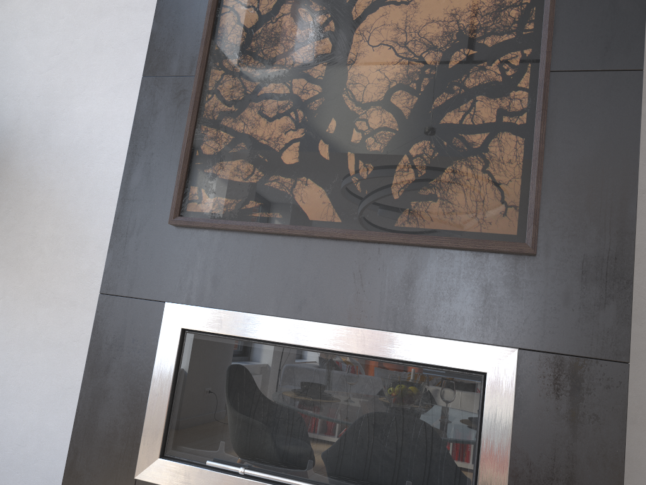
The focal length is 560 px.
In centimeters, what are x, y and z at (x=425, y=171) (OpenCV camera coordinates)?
(28, -19, 152)

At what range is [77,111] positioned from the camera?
2.35m

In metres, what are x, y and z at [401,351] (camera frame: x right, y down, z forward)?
(0.20, 0.28, 1.46)

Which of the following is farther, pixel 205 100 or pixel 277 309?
pixel 205 100

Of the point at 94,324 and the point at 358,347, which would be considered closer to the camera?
the point at 358,347

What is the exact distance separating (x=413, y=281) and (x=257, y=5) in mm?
1011

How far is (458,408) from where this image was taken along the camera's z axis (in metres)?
1.40

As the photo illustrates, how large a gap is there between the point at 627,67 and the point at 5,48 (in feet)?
8.28

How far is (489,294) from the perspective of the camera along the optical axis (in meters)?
1.42

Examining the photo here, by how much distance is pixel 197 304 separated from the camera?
5.44ft

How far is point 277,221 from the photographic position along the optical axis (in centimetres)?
162

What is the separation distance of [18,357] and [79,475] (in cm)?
75

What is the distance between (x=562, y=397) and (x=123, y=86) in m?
1.98

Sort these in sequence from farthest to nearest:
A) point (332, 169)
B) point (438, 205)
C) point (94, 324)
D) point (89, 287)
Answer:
point (89, 287) → point (94, 324) → point (332, 169) → point (438, 205)

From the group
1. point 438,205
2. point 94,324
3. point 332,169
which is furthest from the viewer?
point 94,324

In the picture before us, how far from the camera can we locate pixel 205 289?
65.3 inches

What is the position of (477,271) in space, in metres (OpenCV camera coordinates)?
(0.40, 0.07, 1.44)

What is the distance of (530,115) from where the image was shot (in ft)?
4.80

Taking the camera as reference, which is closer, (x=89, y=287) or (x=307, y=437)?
(x=307, y=437)

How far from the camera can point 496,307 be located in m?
1.41

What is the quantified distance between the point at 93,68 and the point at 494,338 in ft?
6.44

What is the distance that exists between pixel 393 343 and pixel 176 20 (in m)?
1.29

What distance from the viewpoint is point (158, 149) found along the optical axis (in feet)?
5.92
